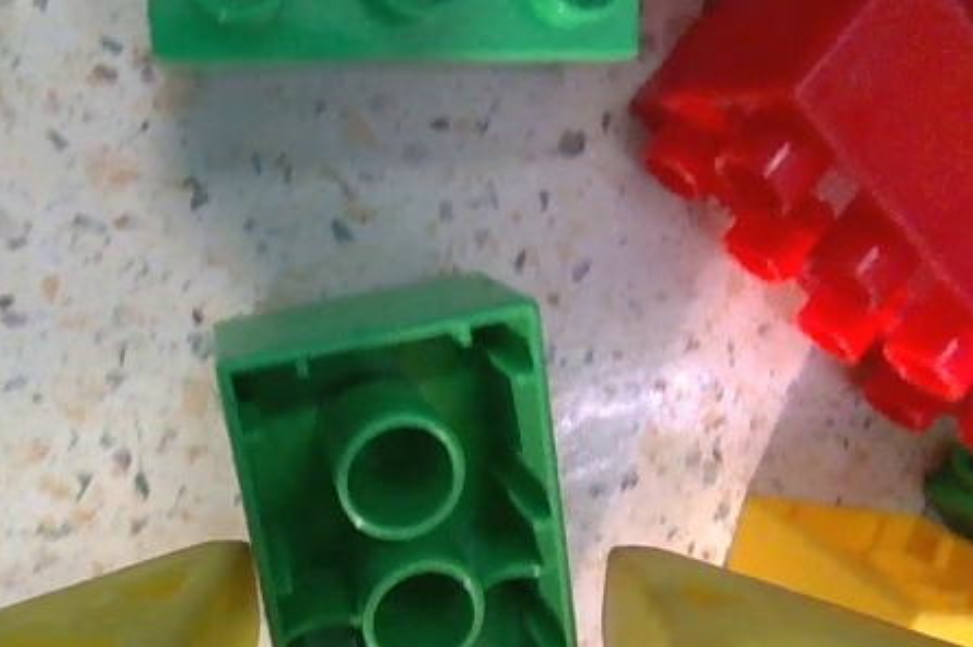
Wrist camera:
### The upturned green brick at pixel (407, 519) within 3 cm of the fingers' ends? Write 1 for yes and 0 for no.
1

